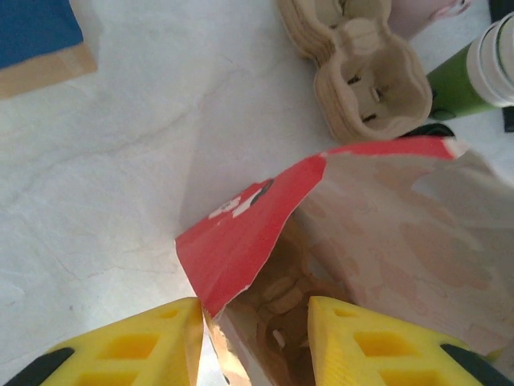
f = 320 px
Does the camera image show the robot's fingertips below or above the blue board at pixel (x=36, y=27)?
below

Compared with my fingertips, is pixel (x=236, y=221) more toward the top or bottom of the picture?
top

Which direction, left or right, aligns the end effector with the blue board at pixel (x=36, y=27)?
left

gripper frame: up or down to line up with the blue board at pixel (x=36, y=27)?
up

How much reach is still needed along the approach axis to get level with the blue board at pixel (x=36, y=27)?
241 millimetres

